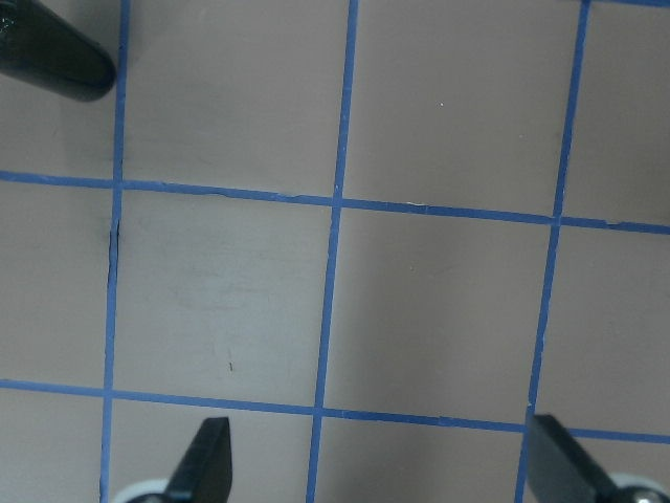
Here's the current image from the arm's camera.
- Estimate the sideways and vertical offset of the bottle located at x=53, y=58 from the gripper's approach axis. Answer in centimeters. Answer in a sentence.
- To line the gripper up with the bottle located at x=53, y=58 in its own frame, it should move 25.5 cm left and 19.7 cm up.
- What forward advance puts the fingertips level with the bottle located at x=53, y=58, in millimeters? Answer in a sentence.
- Moving straight along its axis, the tool tip reaches the level of the bottle located at x=53, y=58 after 274 mm.
